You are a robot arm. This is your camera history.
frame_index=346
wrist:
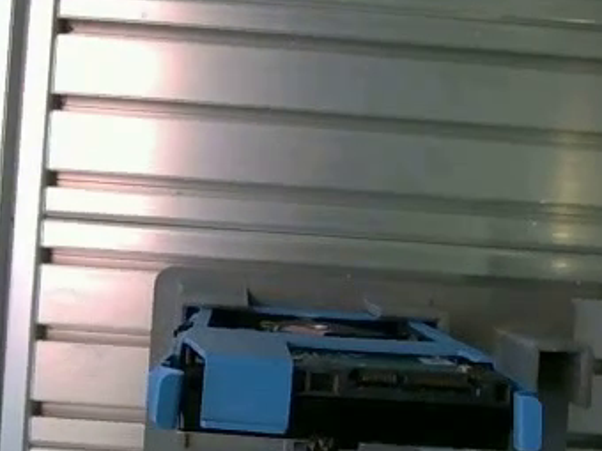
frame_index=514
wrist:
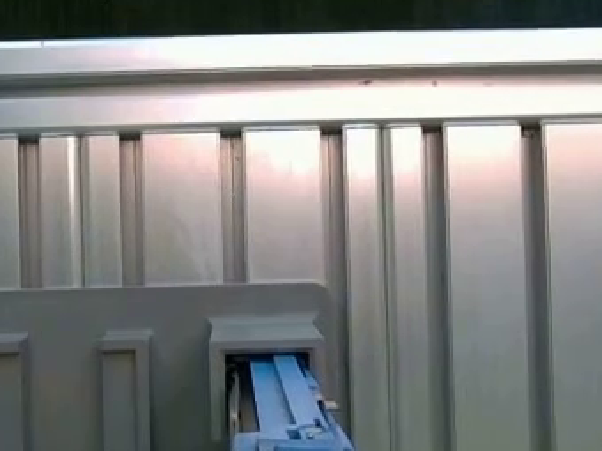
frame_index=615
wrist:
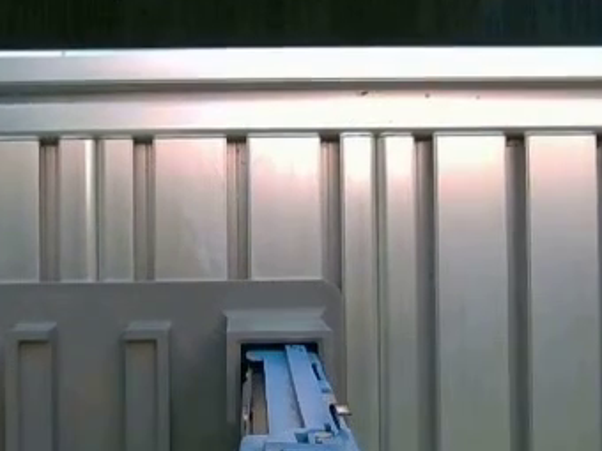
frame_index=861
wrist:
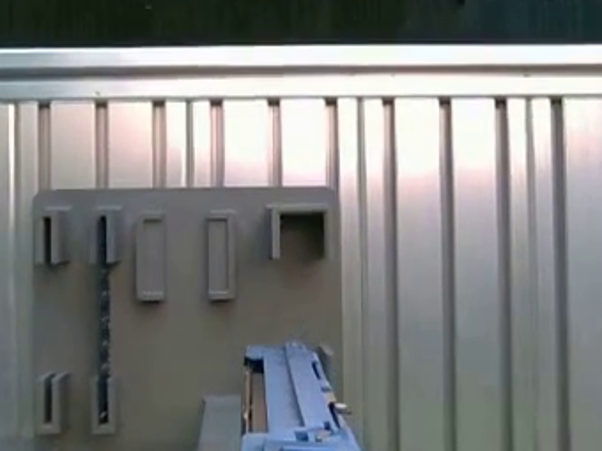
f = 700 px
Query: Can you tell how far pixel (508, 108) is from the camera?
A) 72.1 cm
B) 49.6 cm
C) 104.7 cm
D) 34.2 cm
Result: B) 49.6 cm
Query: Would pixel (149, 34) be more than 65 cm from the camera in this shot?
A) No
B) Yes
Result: B) Yes
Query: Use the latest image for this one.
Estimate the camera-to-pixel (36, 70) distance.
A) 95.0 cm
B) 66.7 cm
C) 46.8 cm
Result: C) 46.8 cm
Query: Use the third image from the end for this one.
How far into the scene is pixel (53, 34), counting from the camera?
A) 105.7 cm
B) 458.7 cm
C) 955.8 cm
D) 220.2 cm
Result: A) 105.7 cm
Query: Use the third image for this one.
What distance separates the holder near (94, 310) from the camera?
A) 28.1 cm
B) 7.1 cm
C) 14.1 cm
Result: A) 28.1 cm
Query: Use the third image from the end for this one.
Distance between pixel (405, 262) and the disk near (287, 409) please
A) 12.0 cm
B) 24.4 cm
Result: A) 12.0 cm
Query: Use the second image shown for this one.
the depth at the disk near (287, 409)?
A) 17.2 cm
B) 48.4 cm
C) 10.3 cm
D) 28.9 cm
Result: A) 17.2 cm
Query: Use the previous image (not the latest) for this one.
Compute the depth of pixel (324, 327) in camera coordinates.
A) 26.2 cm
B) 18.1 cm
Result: A) 26.2 cm
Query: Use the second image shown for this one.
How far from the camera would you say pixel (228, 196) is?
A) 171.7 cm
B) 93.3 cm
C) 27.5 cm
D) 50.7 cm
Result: C) 27.5 cm
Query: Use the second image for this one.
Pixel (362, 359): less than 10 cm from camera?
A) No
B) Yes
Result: A) No
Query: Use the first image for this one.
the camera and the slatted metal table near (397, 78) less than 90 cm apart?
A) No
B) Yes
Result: B) Yes
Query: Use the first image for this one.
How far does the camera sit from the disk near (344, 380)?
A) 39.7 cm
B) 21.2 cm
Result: B) 21.2 cm
